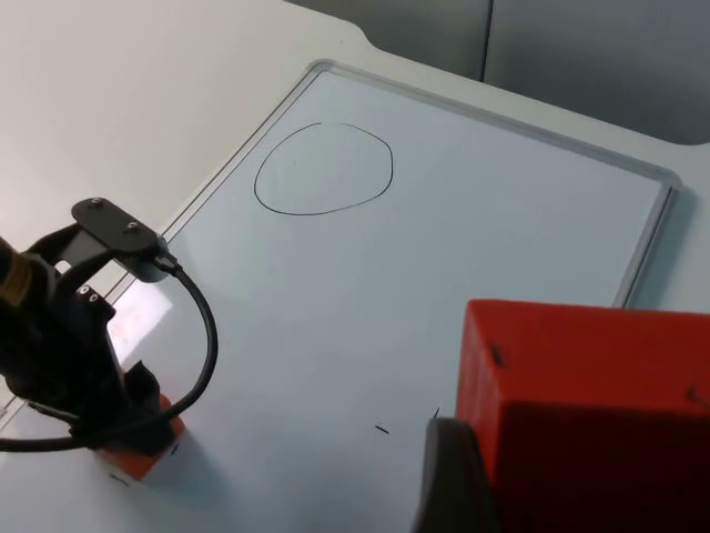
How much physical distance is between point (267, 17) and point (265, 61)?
0.272ft

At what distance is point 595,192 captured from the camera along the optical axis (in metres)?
0.621

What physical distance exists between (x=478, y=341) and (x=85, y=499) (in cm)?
44.0

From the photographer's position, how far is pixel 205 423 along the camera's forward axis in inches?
19.72

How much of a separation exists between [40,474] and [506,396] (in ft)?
1.566

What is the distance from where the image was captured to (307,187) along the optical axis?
2.079 ft

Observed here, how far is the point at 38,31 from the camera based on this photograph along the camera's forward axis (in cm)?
79.6

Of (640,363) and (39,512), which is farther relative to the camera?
(39,512)

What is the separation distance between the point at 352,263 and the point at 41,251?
27.2 cm

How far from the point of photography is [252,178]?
644mm

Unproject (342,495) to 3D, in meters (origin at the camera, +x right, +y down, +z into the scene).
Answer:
(-0.008, 0.144, 0.466)

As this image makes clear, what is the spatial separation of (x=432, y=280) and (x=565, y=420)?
1.572 feet

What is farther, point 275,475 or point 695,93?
point 695,93

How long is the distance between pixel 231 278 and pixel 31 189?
231 millimetres

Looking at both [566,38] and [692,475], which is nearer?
[692,475]

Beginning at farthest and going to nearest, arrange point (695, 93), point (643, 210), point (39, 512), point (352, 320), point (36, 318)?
point (695, 93) > point (643, 210) > point (352, 320) > point (39, 512) > point (36, 318)

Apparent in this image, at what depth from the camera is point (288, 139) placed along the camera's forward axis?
673 mm

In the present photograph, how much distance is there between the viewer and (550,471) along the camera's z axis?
9.4 cm

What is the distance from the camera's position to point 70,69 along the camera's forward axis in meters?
0.753

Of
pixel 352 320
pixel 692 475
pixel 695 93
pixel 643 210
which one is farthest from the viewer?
pixel 695 93

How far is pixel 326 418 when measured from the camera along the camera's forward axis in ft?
1.638

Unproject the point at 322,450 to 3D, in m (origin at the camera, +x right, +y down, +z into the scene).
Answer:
(-0.023, 0.118, 0.485)

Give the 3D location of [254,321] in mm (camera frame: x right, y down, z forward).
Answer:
(-81, 29, 551)
